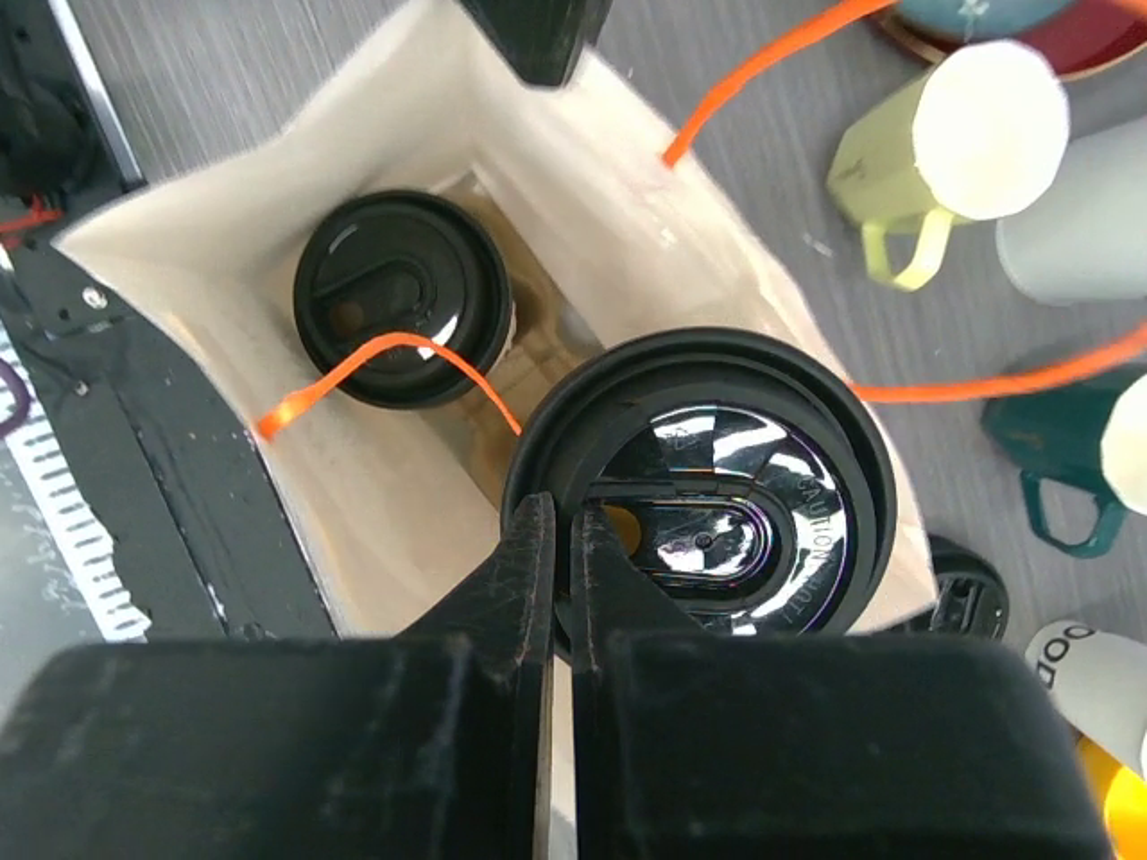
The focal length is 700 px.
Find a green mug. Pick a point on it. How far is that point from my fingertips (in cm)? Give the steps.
Where the fingertips would meet: at (563, 514), depth ≈ 14.9 cm
Green mug: at (1078, 434), depth ≈ 39.2 cm
Forward = object depth - fingertip depth = 39.2 - 14.9 = 24.3 cm
Right of the fingertips ≈ 28.6 cm
Down from the fingertips ≈ -1.5 cm
Total distance = √(forward² + right² + down²) = √(24.3² + 28.6² + (-1.5)²) = 37.6 cm
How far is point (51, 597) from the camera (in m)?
0.416
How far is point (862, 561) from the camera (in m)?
0.146
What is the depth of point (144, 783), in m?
0.030
